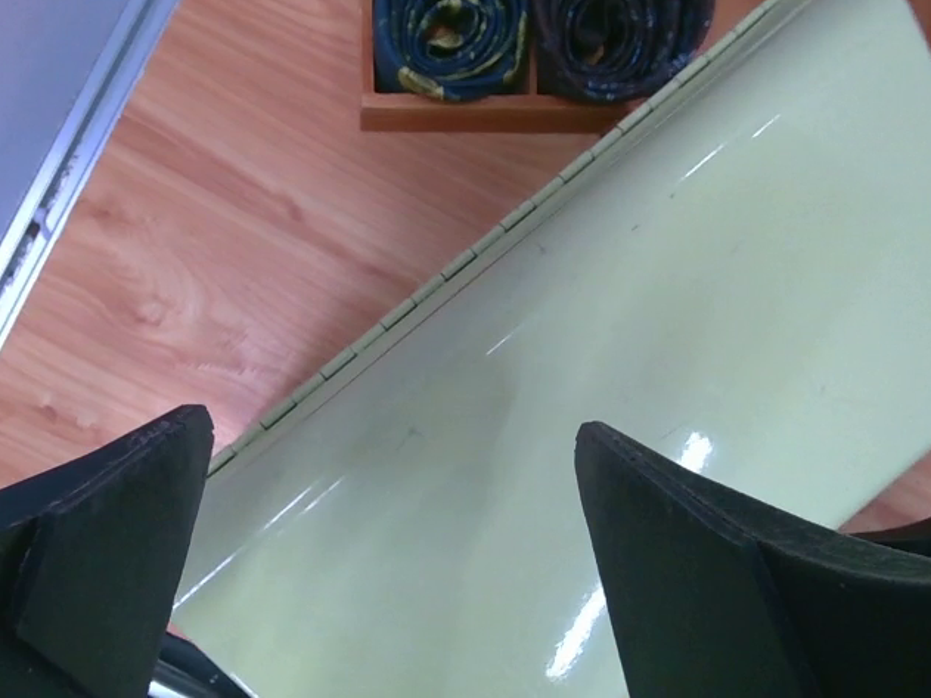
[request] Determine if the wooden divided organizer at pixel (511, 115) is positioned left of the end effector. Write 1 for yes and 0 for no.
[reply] 0
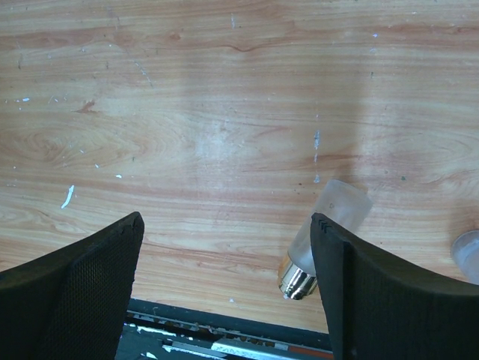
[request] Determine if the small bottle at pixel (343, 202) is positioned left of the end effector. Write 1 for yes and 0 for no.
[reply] 0
